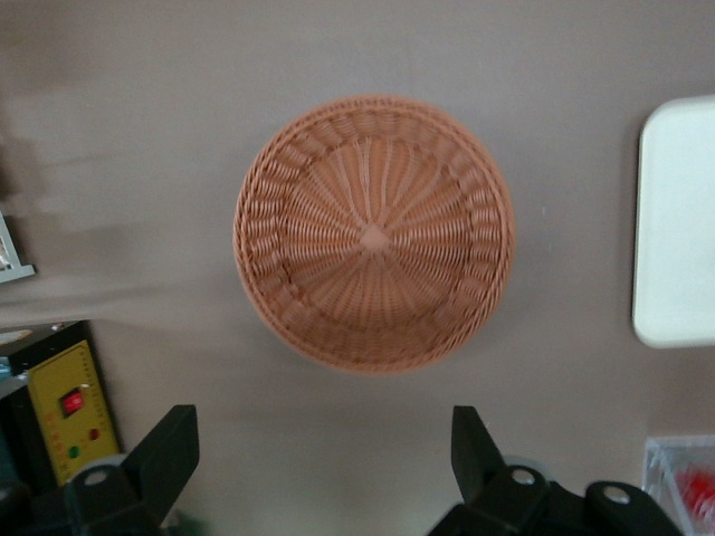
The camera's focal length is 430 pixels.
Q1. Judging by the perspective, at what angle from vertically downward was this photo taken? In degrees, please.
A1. 13

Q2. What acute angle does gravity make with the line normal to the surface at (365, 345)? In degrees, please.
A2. 58

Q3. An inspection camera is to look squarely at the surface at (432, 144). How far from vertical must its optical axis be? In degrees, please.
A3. 58

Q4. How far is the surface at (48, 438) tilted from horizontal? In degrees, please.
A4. 84

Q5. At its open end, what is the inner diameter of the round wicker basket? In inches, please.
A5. 11

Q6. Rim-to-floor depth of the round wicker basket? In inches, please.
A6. 2

